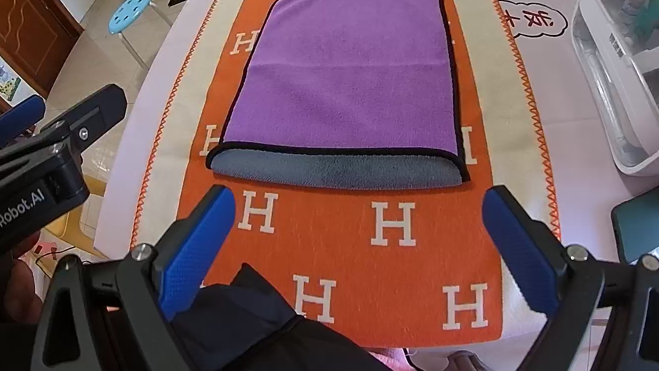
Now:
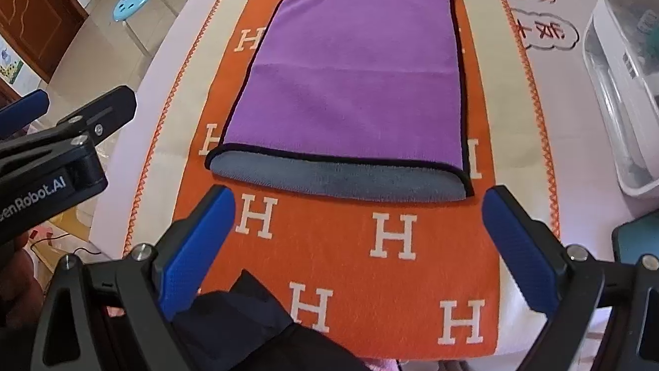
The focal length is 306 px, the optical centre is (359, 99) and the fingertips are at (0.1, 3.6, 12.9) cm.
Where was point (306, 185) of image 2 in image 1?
[305, 178]
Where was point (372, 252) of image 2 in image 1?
[373, 241]
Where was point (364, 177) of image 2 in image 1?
[361, 168]
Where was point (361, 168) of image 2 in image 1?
[358, 159]
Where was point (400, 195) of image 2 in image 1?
[397, 184]
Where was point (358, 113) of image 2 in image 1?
[354, 107]
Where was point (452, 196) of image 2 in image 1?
[448, 182]
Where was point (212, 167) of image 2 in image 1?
[213, 166]
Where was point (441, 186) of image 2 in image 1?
[438, 172]
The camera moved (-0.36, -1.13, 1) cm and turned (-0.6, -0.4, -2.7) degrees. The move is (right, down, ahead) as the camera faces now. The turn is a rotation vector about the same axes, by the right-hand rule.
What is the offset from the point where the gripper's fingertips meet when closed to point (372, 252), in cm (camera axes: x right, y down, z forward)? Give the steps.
Match in image 1: (373, 241)
Lens distortion: too large to triangulate
Estimated depth ≈ 27.3 cm
Right of the camera ≈ 1.3 cm
Down from the camera ≈ 15.0 cm
From the fingertips = (right, down, depth) − fingertips = (1.3, 15.0, 27.3) − (0.1, 3.6, 12.9) = (1.2, 11.4, 14.4) cm
Would closing now pinch that exact spot? no
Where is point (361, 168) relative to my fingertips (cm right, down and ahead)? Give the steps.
Match in image 1: (358, 159)
Lens distortion: too large to triangulate
Estimated depth ≈ 30.3 cm
Right of the camera ≈ 0.2 cm
Down from the camera ≈ 7.0 cm
From the fingertips = (right, down, depth) − fingertips = (0.2, 7.0, 30.3) − (0.1, 3.6, 12.9) = (0.1, 3.4, 17.4) cm
Would closing now pinch that exact spot? no
